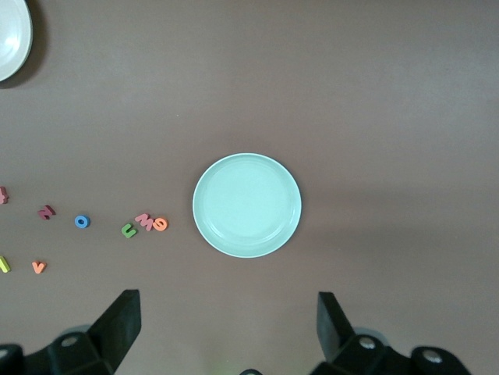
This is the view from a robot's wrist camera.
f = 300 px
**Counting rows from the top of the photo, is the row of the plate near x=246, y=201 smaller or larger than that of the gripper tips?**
Smaller.

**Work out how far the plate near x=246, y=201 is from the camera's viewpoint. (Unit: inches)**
22.4 in.

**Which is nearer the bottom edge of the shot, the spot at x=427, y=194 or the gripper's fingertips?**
The gripper's fingertips.

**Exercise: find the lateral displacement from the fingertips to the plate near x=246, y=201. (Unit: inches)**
Right 0.2 in.

